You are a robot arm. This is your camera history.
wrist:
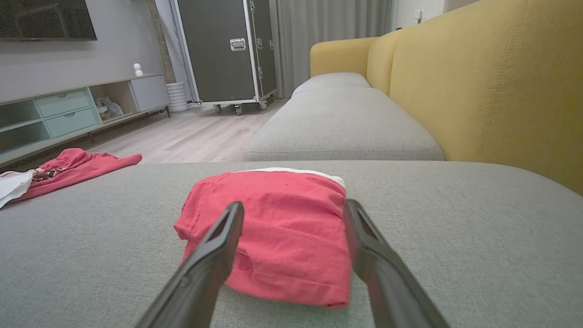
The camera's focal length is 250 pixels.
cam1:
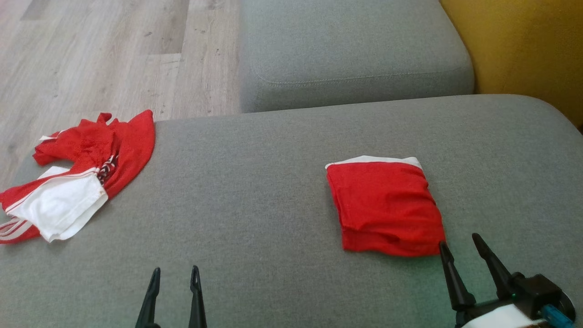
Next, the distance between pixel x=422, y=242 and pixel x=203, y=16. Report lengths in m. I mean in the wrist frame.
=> 2.89
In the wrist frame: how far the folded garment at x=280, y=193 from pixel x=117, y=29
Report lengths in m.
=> 3.45
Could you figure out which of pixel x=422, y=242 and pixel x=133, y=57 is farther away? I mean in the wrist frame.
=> pixel x=133, y=57
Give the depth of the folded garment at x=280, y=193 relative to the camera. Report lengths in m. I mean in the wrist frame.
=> 0.24
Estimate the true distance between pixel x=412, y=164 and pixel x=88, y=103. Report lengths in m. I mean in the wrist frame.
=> 2.55
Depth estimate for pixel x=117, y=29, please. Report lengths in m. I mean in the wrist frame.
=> 2.73
